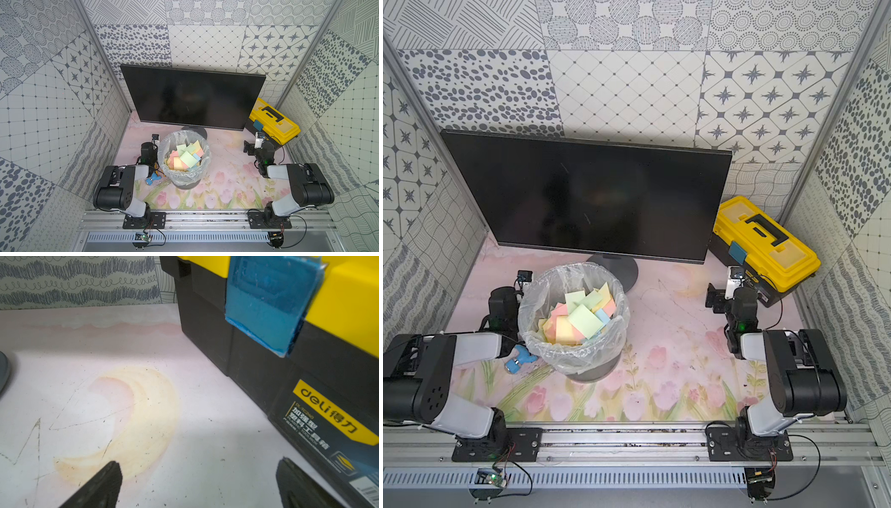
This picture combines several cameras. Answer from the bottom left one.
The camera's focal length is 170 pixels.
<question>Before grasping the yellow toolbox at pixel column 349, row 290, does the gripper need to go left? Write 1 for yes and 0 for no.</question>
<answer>0</answer>
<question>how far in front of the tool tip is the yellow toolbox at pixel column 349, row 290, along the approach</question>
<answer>About 0.7 in along the axis.</answer>
